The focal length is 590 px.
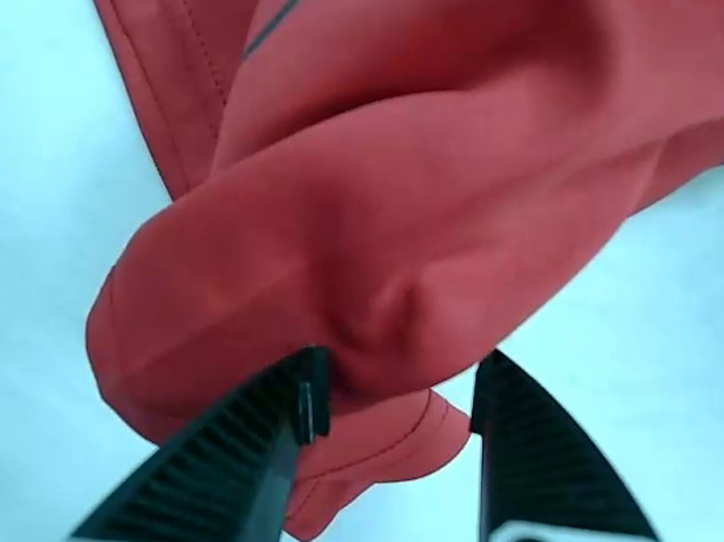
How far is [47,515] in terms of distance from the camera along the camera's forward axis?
21.7cm

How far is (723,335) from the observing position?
18.6 cm

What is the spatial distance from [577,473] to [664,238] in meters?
0.110

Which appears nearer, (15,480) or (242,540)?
(242,540)

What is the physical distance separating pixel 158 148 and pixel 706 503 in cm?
21.6

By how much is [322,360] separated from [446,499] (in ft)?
0.359

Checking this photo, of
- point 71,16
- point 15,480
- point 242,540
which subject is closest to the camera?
point 242,540

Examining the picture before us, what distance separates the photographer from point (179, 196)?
17.4cm

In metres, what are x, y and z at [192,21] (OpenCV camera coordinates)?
(-0.045, -0.066, 0.159)

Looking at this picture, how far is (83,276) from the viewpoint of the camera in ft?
0.606

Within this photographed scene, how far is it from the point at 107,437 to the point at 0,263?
0.223 feet

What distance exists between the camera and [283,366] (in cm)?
12.3

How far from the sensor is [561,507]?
0.084m

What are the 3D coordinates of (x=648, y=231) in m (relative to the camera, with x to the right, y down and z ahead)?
(0.084, -0.011, 0.175)

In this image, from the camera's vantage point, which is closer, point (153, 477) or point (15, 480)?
point (153, 477)

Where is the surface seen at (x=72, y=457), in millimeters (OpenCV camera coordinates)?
(-102, 66, 208)

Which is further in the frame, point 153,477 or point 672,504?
point 672,504

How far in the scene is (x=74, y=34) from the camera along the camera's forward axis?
0.161 meters

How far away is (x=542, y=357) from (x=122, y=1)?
0.521ft

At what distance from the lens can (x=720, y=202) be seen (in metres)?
0.172

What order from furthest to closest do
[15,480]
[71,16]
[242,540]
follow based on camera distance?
[15,480] > [71,16] > [242,540]

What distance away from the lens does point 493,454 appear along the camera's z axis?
0.096 metres

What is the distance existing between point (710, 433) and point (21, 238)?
0.229 metres
